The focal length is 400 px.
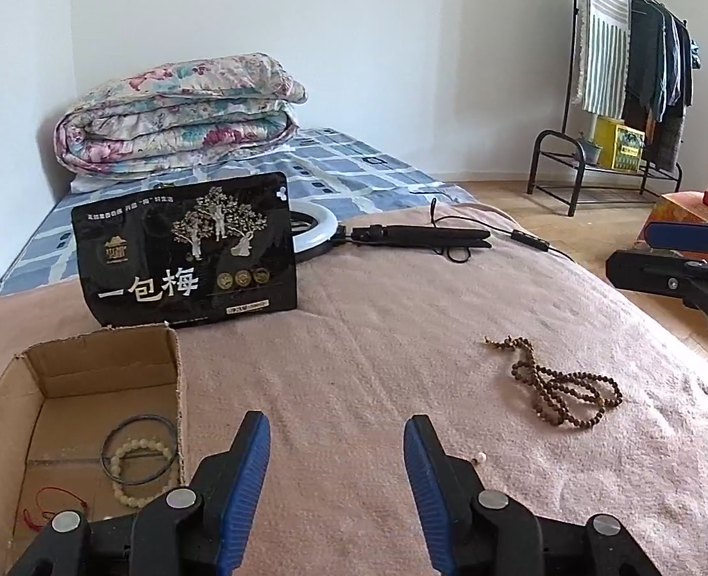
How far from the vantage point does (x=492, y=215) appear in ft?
2.357

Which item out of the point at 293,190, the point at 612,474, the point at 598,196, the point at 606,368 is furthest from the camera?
the point at 598,196

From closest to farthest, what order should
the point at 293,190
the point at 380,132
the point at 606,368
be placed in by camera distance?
the point at 606,368 → the point at 293,190 → the point at 380,132

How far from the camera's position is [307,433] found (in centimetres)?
29.3

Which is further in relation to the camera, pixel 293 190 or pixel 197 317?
pixel 293 190

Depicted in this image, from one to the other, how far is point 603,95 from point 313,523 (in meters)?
2.274

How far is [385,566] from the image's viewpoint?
0.203 m

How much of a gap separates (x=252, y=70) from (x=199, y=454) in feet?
3.378

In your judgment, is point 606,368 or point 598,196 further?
point 598,196

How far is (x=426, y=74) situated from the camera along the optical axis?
1681 millimetres

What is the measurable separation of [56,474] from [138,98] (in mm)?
976

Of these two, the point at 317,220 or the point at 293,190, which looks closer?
the point at 317,220

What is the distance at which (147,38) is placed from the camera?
1.139m

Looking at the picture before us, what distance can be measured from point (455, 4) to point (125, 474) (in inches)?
83.17

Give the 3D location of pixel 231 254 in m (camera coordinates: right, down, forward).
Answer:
(-0.126, -0.036, 0.397)

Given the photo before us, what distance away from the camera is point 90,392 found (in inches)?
11.81

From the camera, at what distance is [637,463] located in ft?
0.849

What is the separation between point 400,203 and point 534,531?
74.9 centimetres

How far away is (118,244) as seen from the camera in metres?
0.355

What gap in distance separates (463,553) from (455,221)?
646 millimetres

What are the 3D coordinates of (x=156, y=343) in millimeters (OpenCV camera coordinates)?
(-168, 45, 306)

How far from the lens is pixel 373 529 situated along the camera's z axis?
0.740ft

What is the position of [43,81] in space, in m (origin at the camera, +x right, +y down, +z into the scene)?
(-0.883, -0.637, 0.769)
